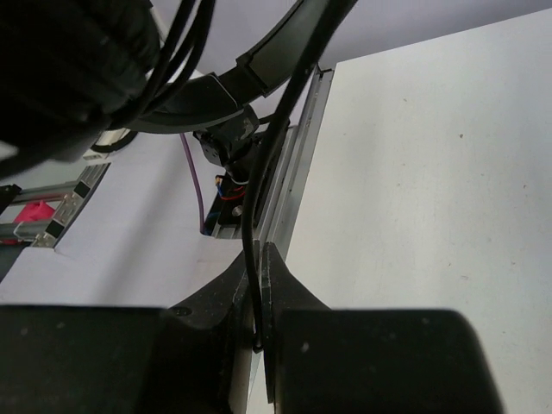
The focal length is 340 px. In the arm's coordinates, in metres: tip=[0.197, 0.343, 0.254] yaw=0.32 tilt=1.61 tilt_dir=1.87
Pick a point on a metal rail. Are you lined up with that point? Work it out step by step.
Metal rail: pixel (297, 155)
Going straight down, the gripper lands at: (364, 384)
Error right in the image ≈ -0.052 m
Error up in the image ≈ 0.359 m
Image right, in the arm's axes = (cos(yaw), sin(yaw)) = (cos(0.32), sin(0.32)) = (0.949, 0.315)
Image up, in the arm's axes = (-sin(yaw), cos(yaw)) = (-0.315, 0.949)
Move = error right · image right + error up · image up = -0.052 · (0.949, 0.315) + 0.359 · (-0.315, 0.949) = (-0.162, 0.324) m
Target = tip + move = (0.197, 0.343) + (-0.162, 0.324) = (0.035, 0.667) m
Distance to move = √((-0.162)² + 0.324²) = 0.362 m
Lined up (within 0.02 m)? 0.362 ≥ 0.02, so no
